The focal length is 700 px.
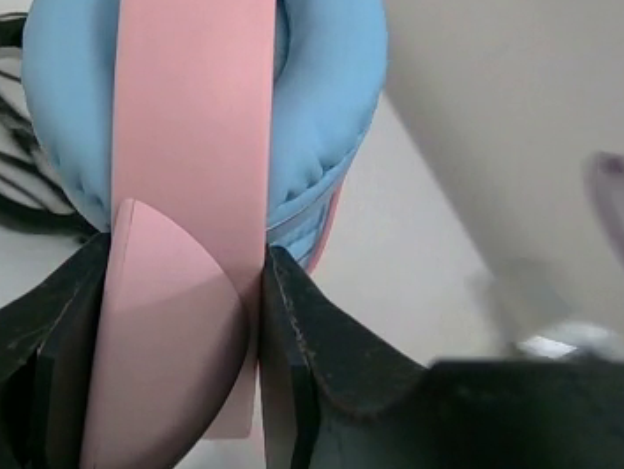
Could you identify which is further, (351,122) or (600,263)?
(600,263)

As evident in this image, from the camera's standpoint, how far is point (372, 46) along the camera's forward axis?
0.466 feet

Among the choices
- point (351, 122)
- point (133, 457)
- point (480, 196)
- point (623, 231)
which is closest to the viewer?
point (133, 457)

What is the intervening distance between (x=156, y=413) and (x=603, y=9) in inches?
27.03

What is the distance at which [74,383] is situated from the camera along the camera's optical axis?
0.101 meters

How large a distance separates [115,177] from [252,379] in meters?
0.046

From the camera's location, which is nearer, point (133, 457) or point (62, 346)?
point (62, 346)

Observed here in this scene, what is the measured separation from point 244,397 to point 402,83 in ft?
2.447

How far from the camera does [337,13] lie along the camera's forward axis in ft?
0.459

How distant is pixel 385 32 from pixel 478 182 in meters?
0.701

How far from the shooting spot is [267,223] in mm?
132

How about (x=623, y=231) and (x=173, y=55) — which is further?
(x=623, y=231)

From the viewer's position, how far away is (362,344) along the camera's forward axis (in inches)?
3.60

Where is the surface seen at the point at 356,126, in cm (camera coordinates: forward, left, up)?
(13.9, -0.9, 2.2)

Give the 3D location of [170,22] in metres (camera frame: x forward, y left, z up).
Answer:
(0.119, 0.025, 0.038)

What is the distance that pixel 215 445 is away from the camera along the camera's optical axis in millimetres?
492

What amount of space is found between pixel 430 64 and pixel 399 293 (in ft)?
0.937

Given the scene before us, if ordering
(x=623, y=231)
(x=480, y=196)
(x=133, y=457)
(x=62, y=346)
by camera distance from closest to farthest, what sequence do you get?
1. (x=62, y=346)
2. (x=133, y=457)
3. (x=623, y=231)
4. (x=480, y=196)

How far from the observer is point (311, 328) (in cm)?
9.6

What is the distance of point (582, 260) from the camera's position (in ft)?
2.570

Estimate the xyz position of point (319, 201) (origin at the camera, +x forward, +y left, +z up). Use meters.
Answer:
(0.147, -0.001, 0.007)

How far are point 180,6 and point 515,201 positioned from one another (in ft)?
2.392

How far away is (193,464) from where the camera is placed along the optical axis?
476 millimetres
